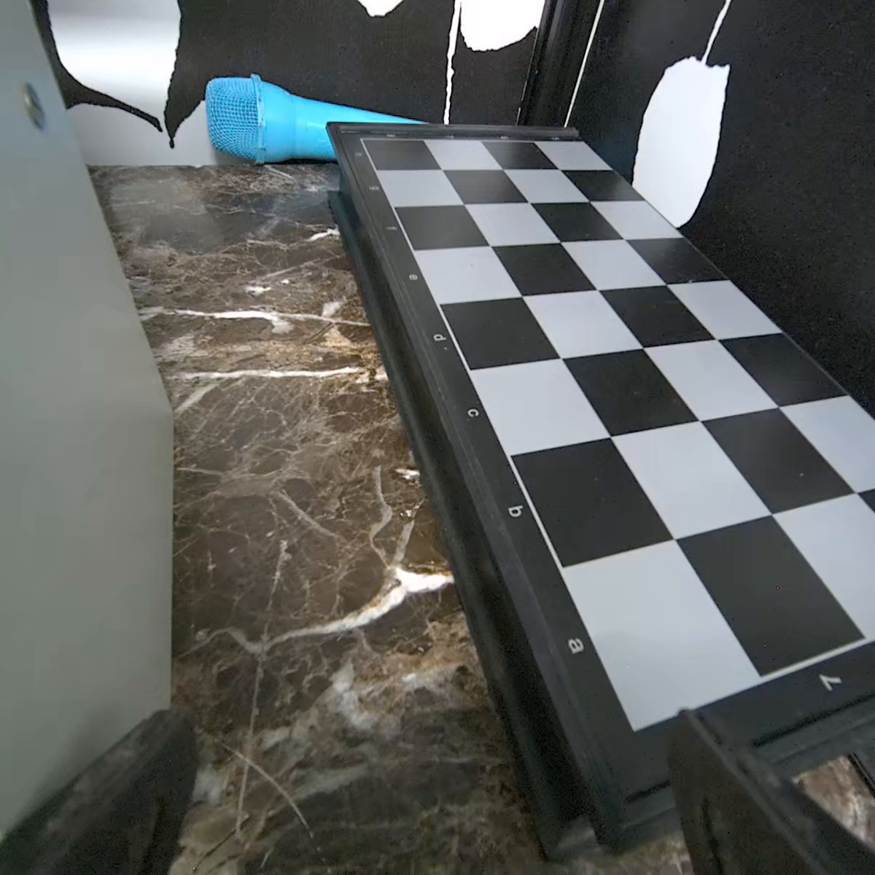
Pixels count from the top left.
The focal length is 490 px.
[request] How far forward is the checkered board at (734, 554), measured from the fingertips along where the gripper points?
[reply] ~6.2 centimetres
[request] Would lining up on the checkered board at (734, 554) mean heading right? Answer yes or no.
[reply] yes
